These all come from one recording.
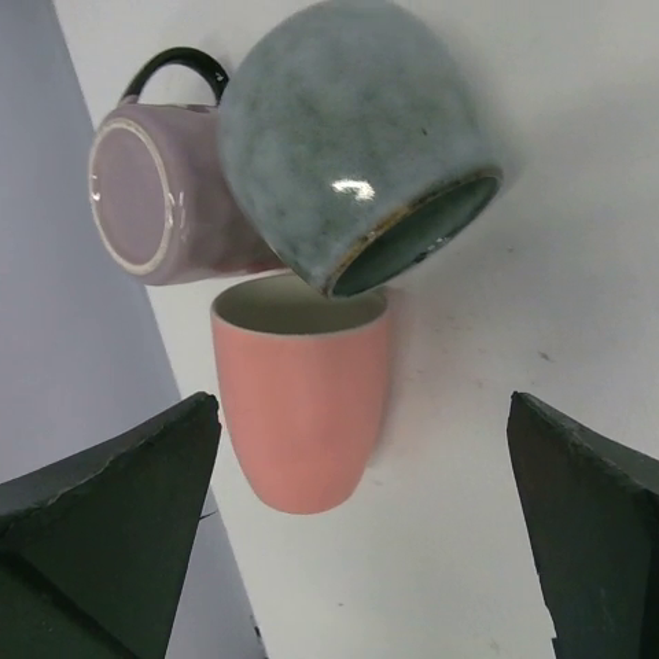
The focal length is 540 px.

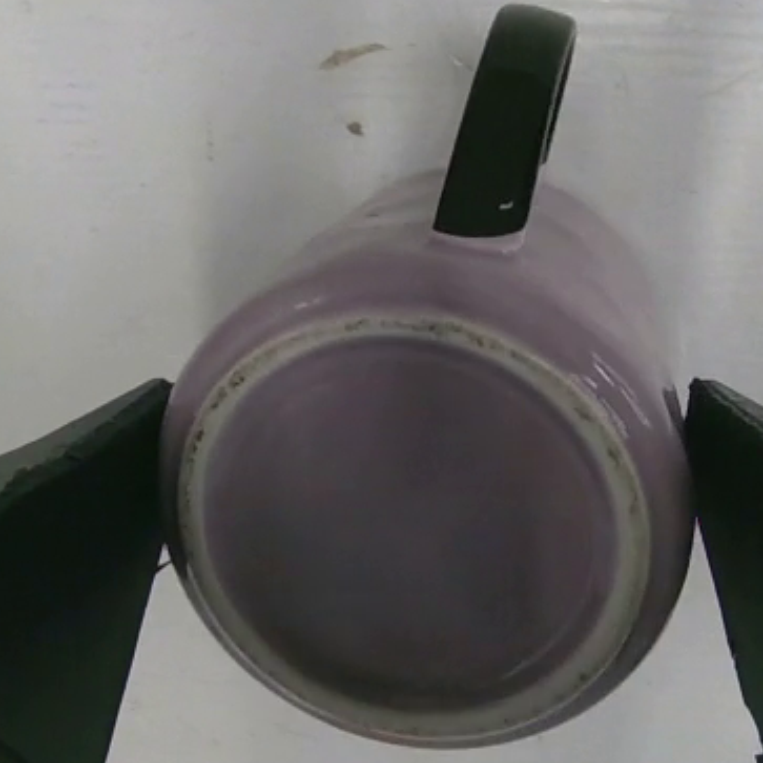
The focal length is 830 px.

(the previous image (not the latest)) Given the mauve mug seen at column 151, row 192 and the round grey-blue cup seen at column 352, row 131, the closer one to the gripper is the round grey-blue cup.
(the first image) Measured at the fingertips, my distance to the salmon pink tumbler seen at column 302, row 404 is 82 millimeters.
